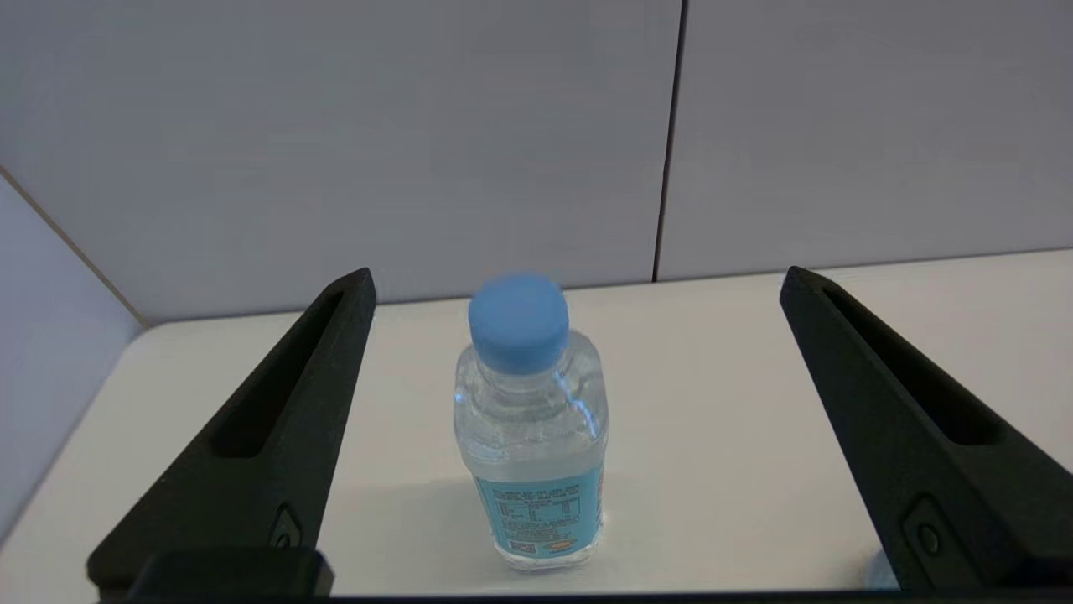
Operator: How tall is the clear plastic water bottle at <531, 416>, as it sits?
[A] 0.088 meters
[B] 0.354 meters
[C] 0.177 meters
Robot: [C] 0.177 meters
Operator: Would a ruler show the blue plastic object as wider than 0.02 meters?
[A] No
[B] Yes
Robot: [B] Yes
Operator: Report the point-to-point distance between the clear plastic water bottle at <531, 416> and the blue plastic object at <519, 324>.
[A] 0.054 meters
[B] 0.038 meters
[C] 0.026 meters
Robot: [B] 0.038 meters
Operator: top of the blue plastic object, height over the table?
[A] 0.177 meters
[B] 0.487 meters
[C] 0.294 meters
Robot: [A] 0.177 meters
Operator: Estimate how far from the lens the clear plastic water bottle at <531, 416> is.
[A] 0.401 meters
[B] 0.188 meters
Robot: [B] 0.188 meters
